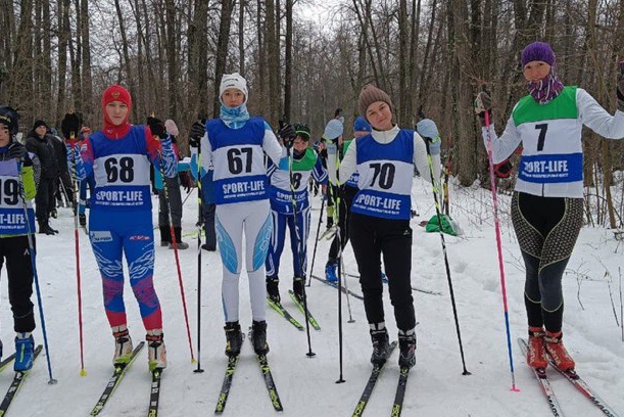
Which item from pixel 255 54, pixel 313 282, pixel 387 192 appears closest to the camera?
pixel 387 192

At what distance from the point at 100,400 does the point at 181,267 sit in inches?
182

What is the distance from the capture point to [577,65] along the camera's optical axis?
1285cm

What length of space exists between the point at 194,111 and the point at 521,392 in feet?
47.1

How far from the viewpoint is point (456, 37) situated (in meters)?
14.9

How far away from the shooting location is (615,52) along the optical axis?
8.52 m

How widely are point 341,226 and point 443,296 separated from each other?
2043mm

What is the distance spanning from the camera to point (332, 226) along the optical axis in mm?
8271

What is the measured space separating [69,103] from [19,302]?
862 inches

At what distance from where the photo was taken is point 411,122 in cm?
2151

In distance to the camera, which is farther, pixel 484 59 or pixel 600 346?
pixel 484 59

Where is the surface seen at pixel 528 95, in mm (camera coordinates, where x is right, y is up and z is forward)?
(1713, 890, 4221)

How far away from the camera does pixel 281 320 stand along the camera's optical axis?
19.4ft

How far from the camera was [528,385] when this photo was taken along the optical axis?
3.91 m

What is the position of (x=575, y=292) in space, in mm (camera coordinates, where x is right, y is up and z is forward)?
(2902, -928, 5755)

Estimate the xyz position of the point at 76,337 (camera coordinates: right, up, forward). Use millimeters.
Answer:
(-2385, -1312, 5459)

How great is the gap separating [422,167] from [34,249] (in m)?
3.27

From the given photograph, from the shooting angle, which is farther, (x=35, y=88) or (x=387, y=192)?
(x=35, y=88)

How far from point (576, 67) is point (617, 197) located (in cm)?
350

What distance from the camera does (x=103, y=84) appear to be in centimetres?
3356

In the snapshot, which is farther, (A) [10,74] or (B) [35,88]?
(B) [35,88]

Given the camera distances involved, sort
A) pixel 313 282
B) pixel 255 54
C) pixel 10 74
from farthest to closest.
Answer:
pixel 255 54 > pixel 10 74 > pixel 313 282

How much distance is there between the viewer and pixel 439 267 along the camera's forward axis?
8109mm
